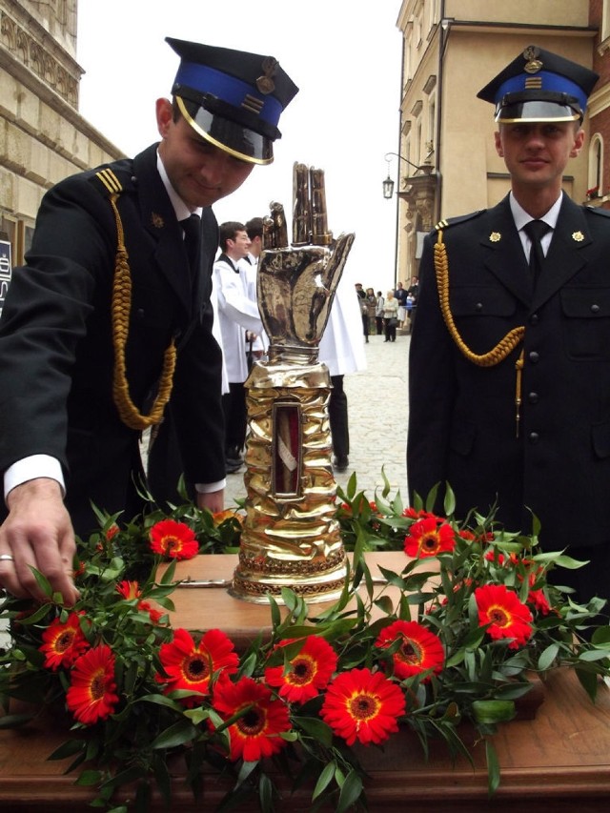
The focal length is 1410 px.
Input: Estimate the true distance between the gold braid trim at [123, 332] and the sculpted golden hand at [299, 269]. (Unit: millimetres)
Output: 341mm.
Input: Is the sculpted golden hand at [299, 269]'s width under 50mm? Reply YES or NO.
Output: NO.
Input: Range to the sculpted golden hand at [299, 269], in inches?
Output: 72in.
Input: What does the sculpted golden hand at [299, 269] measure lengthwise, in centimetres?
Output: 24cm.
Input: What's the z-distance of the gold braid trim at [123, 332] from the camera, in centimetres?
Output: 204cm.
